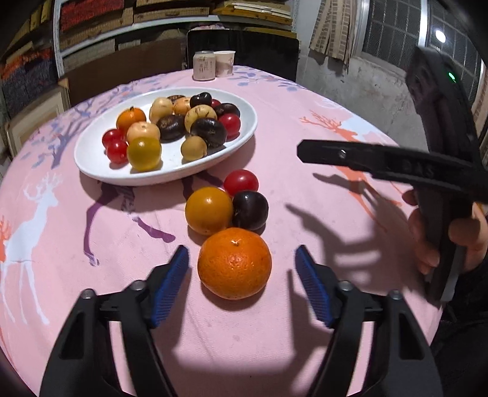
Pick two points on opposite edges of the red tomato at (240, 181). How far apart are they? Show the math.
True span ≈ 3.0 cm
Endpoints: (223, 185), (256, 178)
Apparent span = √((256 − 223)² + (185 − 178)²) = 34 px
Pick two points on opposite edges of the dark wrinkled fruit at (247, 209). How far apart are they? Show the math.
True span ≈ 2.8 cm
Endpoints: (233, 209), (268, 211)
Apparent span = √((268 − 233)² + (211 − 209)²) = 35 px
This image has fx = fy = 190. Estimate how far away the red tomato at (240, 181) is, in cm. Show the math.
Distance = focal length × true span / apparent span = 190 × 3.0 / 34 = 16.8 cm
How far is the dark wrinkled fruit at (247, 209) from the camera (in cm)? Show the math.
Distance = focal length × true span / apparent span = 190 × 2.8 / 35 = 15.2 cm
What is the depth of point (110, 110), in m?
0.234
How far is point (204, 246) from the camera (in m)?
0.112
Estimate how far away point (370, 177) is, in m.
0.218
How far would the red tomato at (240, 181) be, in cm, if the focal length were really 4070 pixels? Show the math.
Distance = focal length × true span / apparent span = 4070 × 3.0 / 34 = 359.1 cm
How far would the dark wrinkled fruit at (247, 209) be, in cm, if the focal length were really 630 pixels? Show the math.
Distance = focal length × true span / apparent span = 630 × 2.8 / 35 = 50.4 cm
